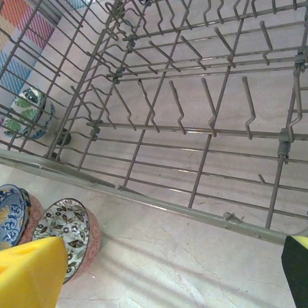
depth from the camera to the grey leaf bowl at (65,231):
39.2cm.
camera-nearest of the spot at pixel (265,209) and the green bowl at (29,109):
The spot at pixel (265,209).
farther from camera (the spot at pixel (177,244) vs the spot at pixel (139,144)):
The spot at pixel (139,144).
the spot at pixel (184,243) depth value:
30.9cm.
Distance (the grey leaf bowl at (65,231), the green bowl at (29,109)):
28.6cm.
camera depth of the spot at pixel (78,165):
47.9cm.
